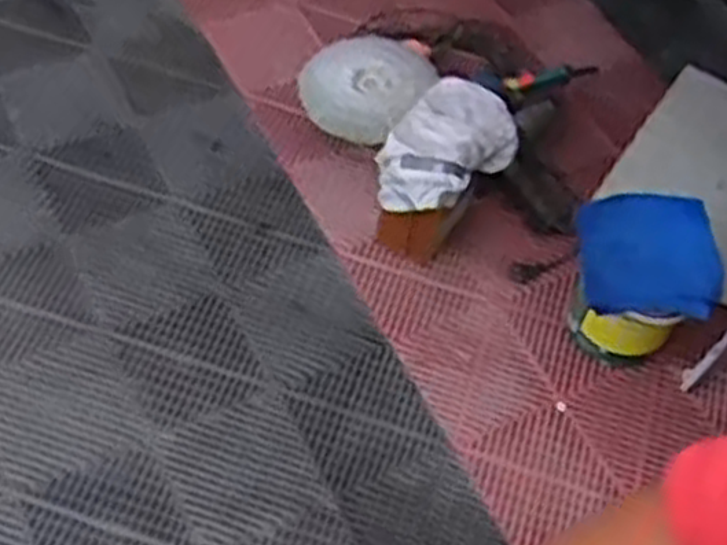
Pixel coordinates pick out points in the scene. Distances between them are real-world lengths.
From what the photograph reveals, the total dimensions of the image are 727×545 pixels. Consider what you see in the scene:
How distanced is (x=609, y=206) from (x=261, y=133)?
71.5 cm

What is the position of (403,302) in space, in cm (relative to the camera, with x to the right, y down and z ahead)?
(6.7, 5.1, 175.8)

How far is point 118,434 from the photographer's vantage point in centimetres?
154.7

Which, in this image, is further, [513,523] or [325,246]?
[325,246]

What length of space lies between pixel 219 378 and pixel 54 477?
0.278 meters

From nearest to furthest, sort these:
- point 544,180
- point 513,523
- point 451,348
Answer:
point 513,523, point 451,348, point 544,180

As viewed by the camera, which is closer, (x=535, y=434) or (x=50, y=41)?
(x=535, y=434)

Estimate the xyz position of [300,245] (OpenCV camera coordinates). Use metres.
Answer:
(-0.110, -0.048, 1.818)

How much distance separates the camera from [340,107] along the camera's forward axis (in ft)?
6.030

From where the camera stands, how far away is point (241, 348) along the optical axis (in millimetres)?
1647

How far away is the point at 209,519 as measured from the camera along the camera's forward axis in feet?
4.854

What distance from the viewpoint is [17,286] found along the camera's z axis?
5.556ft

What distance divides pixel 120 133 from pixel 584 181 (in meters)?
0.877

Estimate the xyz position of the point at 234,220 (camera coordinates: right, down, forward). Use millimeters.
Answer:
(-226, -91, 1834)

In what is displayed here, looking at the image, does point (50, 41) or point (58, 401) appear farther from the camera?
point (50, 41)

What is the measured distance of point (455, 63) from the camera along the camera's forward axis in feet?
7.026

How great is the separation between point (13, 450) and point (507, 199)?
95.8cm

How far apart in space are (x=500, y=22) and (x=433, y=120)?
28.78 inches

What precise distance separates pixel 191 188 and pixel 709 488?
1608mm

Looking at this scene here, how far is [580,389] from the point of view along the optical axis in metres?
1.665

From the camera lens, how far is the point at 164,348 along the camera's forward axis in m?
1.646

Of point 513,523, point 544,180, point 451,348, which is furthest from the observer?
point 544,180

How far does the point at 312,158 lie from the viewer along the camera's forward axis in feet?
6.354
